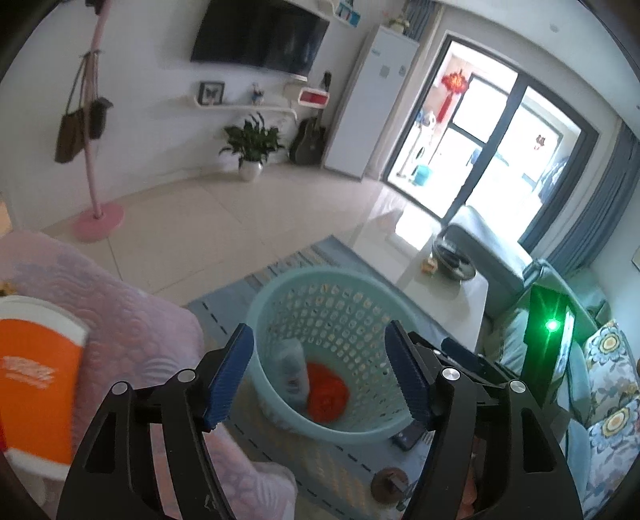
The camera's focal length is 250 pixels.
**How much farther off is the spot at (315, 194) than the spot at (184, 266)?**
0.9 metres

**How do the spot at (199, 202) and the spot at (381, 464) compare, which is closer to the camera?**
The spot at (381, 464)

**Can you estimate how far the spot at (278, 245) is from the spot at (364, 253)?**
0.6 metres

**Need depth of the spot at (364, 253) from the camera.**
0.9 metres

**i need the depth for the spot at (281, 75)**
1.5 metres

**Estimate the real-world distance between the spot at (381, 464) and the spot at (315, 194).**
1.9 metres

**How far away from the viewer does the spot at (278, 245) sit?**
1.4 metres

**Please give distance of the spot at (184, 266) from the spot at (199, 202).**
0.6 metres

